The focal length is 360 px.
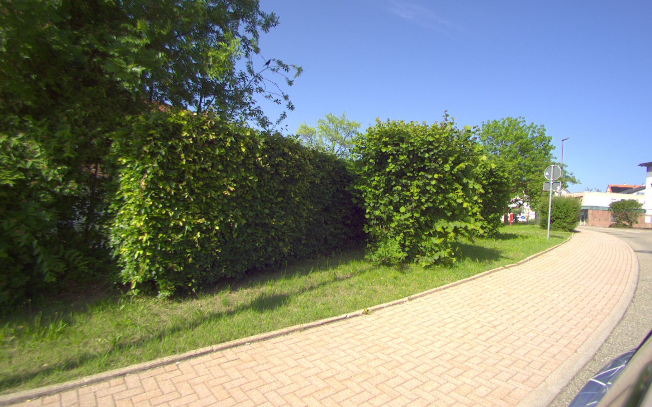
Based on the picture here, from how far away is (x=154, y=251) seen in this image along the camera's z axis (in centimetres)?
428

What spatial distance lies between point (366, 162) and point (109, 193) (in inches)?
191

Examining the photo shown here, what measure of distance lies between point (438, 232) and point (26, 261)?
6.81 meters

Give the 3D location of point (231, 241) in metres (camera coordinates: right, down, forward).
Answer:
(-1.37, 0.54, 5.13)

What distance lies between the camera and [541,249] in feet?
36.2

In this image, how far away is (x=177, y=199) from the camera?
14.8 ft

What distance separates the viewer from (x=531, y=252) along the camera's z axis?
10048 millimetres

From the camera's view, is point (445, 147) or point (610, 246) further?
point (610, 246)

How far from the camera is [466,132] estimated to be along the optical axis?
278 inches

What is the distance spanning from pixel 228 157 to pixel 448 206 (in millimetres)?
4630

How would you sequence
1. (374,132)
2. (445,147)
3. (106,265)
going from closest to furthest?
(106,265), (445,147), (374,132)

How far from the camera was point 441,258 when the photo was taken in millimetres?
7359

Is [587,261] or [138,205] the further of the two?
[587,261]

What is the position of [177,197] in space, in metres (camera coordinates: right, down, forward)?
(-1.90, -0.07, 4.51)

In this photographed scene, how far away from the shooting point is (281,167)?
5.78 metres

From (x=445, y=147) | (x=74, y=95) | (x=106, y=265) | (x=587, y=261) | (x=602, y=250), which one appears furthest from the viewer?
(x=602, y=250)

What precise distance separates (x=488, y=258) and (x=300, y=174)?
5230 mm

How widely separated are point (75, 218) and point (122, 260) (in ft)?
4.83

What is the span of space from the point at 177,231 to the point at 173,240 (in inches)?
4.7

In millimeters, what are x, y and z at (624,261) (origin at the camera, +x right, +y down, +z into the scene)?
(8441, 1573, 10305)

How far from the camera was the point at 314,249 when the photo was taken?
787 cm

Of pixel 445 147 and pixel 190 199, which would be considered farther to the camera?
pixel 445 147

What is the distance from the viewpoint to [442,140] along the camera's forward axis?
7011 millimetres
